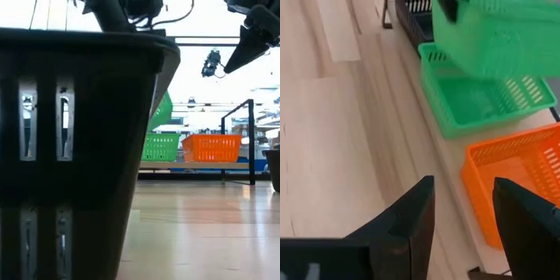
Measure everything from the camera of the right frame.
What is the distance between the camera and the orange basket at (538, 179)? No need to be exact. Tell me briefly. The z-distance from the camera to the orange basket at (538, 179) is 32 cm.
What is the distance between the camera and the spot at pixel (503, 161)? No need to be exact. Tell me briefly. The z-distance from the camera to the spot at pixel (503, 161) is 32 cm.
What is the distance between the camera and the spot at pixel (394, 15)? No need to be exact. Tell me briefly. The z-distance from the camera to the spot at pixel (394, 15) is 39 cm.
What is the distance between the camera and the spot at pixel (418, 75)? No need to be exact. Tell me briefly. The z-distance from the camera to the spot at pixel (418, 75) is 34 cm.
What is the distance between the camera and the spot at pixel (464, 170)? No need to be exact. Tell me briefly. The z-distance from the camera to the spot at pixel (464, 170) is 27 cm.
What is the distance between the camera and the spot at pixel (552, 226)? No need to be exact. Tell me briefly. The z-distance from the camera to the spot at pixel (552, 226) is 6 cm.
